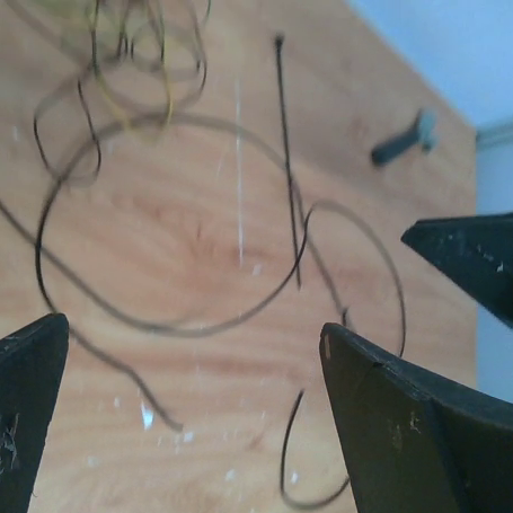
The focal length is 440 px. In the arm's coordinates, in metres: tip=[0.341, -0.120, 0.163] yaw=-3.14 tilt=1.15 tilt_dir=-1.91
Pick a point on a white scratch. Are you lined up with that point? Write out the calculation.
White scratch: pixel (238, 98)
Going straight down, the gripper lands at: (43, 333)
Error right in the picture ≈ 0.154 m
Error up in the picture ≈ 0.216 m
Picture right, in the arm's axes = (cos(yaw), sin(yaw)) = (cos(-3.14), sin(-3.14)) = (-1.000, -0.002)
Picture up, in the arm's axes = (-sin(yaw), cos(yaw)) = (0.002, -1.000)
Move = error right × picture right + error up × picture up = 0.154 × (-1.000, -0.002) + 0.216 × (0.002, -1.000) = (-0.154, -0.216) m
Goal = tip + move = (0.341, -0.120) + (-0.154, -0.216) = (0.187, -0.336) m
Length of the move = √((-0.154)² + (-0.216)²) = 0.265 m
Lined up (within 0.02 m)? 0.265 ≥ 0.02, so no
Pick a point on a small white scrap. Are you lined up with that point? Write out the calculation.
Small white scrap: pixel (148, 416)
Going straight down, the gripper lands at: (43, 333)
Error right in the picture ≈ 0.081 m
Error up in the picture ≈ -0.055 m
Picture right, in the arm's axes = (cos(yaw), sin(yaw)) = (cos(-3.14), sin(-3.14)) = (-1.000, -0.002)
Picture up, in the arm's axes = (-sin(yaw), cos(yaw)) = (0.002, -1.000)
Move = error right × picture right + error up × picture up = 0.081 × (-1.000, -0.002) + (-0.055) × (0.002, -1.000) = (-0.081, 0.055) m
Goal = tip + move = (0.341, -0.120) + (-0.081, 0.055) = (0.260, -0.065) m
Length of the move = √((-0.081)² + 0.055²) = 0.098 m
Lined up (within 0.02 m)? 0.098 ≥ 0.02, so no
